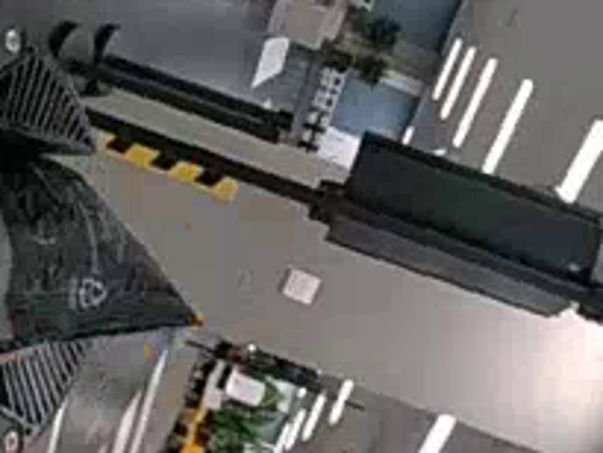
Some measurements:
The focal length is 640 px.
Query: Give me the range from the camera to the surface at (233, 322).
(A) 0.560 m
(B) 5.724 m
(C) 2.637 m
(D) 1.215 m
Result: (C)
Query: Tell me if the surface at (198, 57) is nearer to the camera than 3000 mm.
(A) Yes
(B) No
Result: (B)
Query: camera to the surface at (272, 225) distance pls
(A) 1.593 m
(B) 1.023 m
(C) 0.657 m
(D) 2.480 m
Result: (D)
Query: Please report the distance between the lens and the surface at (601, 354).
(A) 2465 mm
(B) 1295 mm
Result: (A)
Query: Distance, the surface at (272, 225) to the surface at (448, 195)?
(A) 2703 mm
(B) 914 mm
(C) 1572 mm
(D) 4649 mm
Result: (B)
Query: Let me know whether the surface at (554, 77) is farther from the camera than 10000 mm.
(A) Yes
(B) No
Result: (B)
